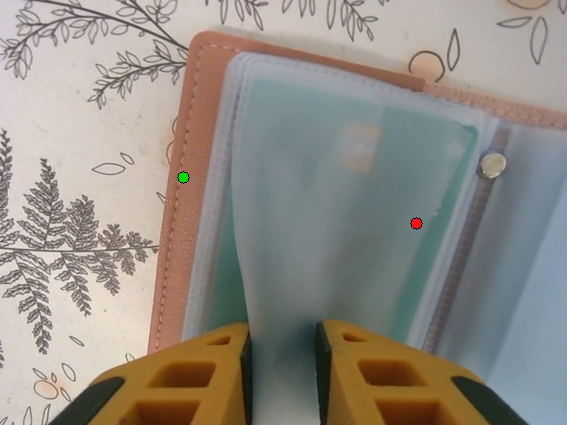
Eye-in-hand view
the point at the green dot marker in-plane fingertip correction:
0.028m left, 0.038m up
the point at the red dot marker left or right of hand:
right
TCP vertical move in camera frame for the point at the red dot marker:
up
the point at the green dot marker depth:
0.096m
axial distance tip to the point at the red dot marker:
0.015m
